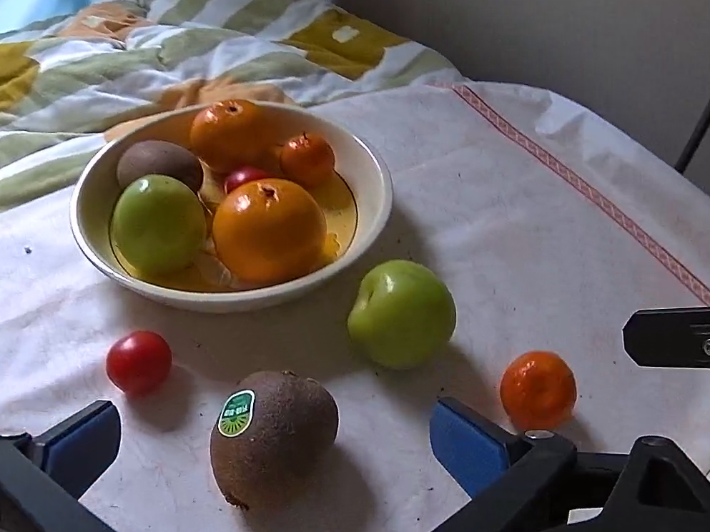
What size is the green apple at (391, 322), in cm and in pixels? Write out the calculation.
Physical size: about 5.2 cm
Opposite edges: (363, 351), (437, 277)
Apparent size = sqrt((437 - 363)^2 + (351 - 277)^2) = 105 px
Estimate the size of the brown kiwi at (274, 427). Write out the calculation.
Physical size: about 6.3 cm
Opposite edges: (225, 498), (310, 378)
Apparent size = sqrt((310 - 225)^2 + (498 - 378)^2) = 147 px
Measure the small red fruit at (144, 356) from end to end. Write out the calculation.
Physical size: about 3.4 cm
Opposite edges: (115, 386), (163, 338)
Apparent size = sqrt((163 - 115)^2 + (386 - 338)^2) = 68 px
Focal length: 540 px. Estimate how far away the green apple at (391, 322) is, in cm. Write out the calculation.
Distance = focal length * physical size / apparent size = 540 * 5.2 / 105 = 26.7 cm
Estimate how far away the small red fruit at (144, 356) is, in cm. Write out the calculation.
Distance = focal length * physical size / apparent size = 540 * 3.4 / 68 = 27.0 cm
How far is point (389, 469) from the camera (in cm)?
23.6
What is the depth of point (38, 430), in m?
0.248
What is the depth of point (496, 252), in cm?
33.2
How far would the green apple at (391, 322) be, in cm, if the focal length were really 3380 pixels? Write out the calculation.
Distance = focal length * physical size / apparent size = 3380 * 5.2 / 105 = 167.4 cm
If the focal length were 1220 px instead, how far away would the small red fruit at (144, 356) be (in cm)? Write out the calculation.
Distance = focal length * physical size / apparent size = 1220 * 3.4 / 68 = 61.0 cm
